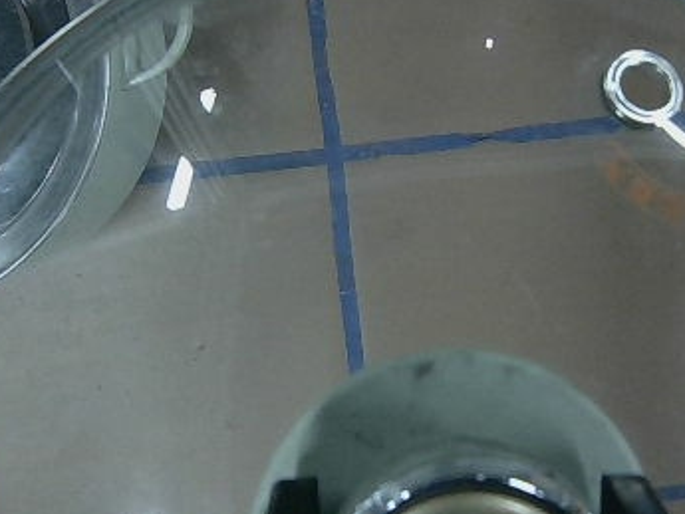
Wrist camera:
The camera is separated from the spot at (527, 274) by 56 cm.
Going straight from the spot at (165, 227) to the spot at (479, 44) covers 22 cm.
The spot at (479, 44) sits 50 cm from the camera.
